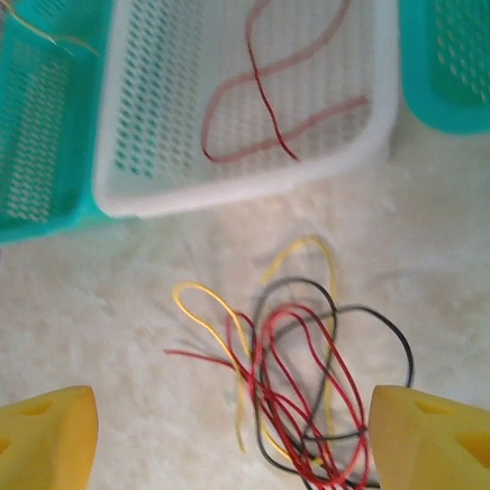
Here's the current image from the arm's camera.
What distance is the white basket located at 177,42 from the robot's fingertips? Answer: Around 44.2 centimetres
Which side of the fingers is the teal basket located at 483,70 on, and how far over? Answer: Right 15.9 centimetres
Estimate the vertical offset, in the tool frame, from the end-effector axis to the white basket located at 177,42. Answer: Up 5.9 centimetres
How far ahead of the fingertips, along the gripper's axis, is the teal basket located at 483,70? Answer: Around 22.5 centimetres
